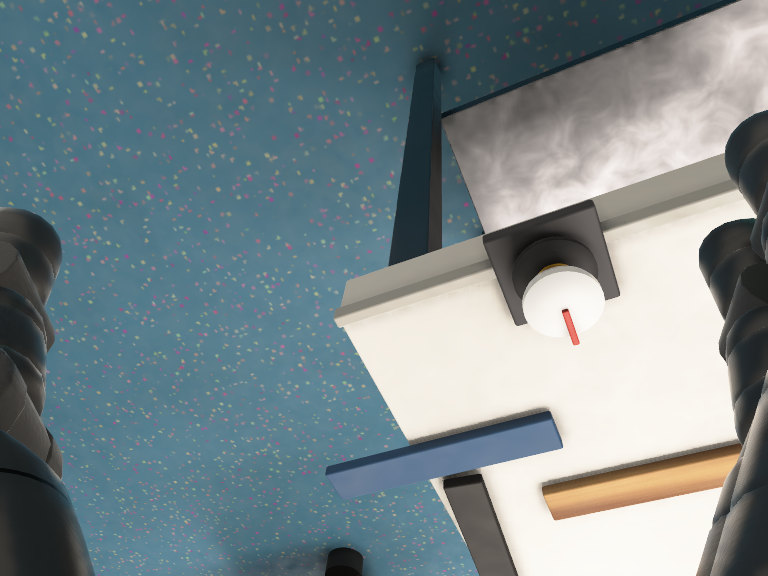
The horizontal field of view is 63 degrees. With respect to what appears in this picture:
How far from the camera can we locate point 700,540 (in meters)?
0.539

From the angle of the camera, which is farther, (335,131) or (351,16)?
(335,131)

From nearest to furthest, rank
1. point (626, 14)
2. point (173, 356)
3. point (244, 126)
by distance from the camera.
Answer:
1. point (626, 14)
2. point (244, 126)
3. point (173, 356)

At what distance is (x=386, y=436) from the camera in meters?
1.632

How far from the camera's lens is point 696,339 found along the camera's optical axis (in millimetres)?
429

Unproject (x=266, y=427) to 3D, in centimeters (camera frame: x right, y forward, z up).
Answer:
(-30.8, 164.8, -36.6)

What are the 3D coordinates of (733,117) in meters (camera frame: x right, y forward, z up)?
(0.519, 0.931, 0.253)

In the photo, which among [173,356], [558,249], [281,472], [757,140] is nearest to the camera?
[757,140]

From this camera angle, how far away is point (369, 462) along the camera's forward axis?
19.92 inches

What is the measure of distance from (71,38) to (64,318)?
0.665 metres

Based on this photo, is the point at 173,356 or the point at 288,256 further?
the point at 173,356

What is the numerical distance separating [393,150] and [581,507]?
0.845 meters

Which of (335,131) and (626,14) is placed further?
(335,131)

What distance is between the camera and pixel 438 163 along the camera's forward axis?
2.431 ft

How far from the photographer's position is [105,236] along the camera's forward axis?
137.1 cm

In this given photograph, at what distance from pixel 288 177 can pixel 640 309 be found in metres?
0.949

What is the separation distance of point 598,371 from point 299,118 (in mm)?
897

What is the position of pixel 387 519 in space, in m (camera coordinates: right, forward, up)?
(0.010, 1.810, -0.668)

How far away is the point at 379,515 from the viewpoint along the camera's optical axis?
1803mm

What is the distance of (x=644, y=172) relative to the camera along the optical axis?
986mm

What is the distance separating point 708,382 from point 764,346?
1.295ft

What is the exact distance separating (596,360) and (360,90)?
2.789 ft

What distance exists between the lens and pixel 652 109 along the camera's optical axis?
934mm
